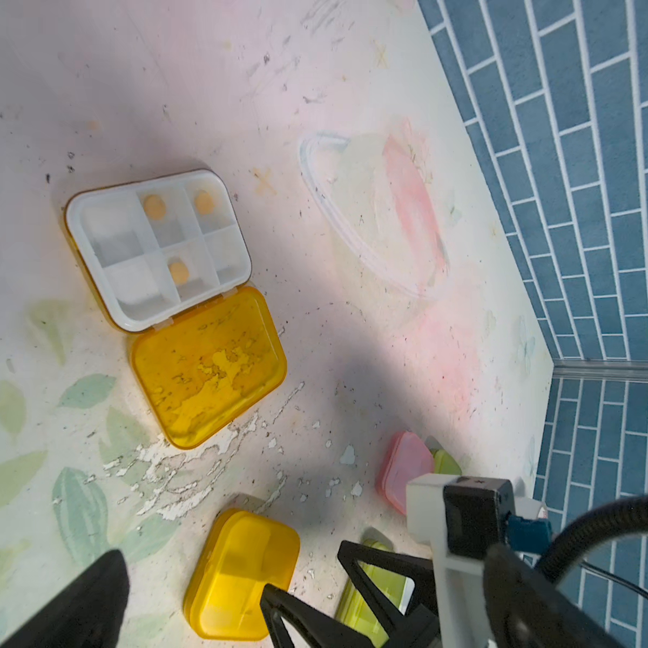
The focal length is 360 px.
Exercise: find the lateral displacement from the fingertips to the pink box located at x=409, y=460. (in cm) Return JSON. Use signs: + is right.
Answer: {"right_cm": 10.9}
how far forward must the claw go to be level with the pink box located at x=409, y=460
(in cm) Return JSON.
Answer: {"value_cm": 22.6}
